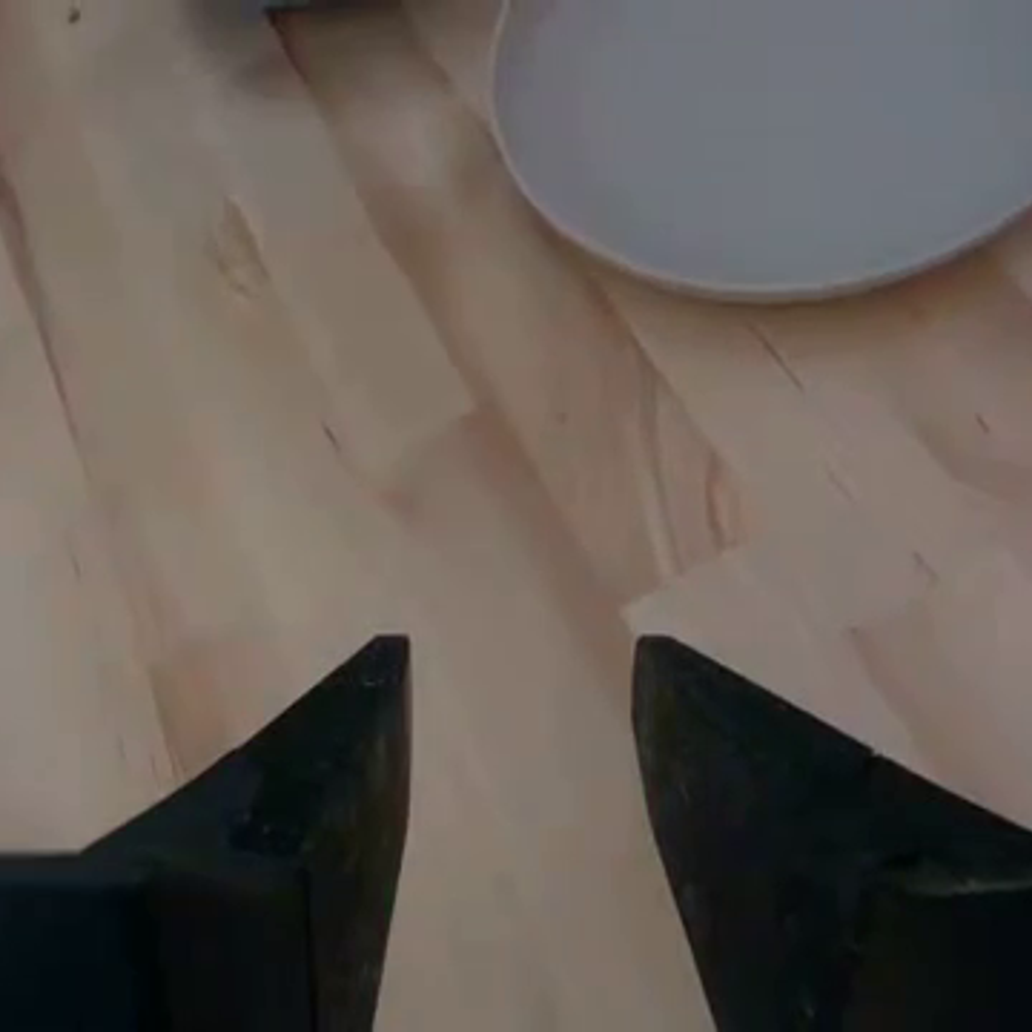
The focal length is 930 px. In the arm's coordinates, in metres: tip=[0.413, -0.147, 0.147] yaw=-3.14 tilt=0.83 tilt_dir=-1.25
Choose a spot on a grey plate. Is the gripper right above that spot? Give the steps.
Grey plate: pixel (824, 130)
Going straight down, the gripper lands at: (687, 824)
Gap right in the image ≈ 0.064 m
Gap up in the image ≈ 0.201 m
Image right, in the arm's axes = (cos(yaw), sin(yaw)) = (cos(-3.14), sin(-3.14)) = (-1.000, -0.002)
Image up, in the arm's axes = (-sin(yaw), cos(yaw)) = (0.002, -1.000)
Move = gap right × image right + gap up × image up = 0.064 × (-1.000, -0.002) + 0.201 × (0.002, -1.000) = (-0.064, -0.201) m
New position = tip + move = (0.413, -0.147) + (-0.064, -0.201) = (0.349, -0.348) m
Length of the move = √((-0.064)² + (-0.201)²) = 0.211 m
Lined up (within 0.02 m)? 0.211 ≥ 0.02, so no
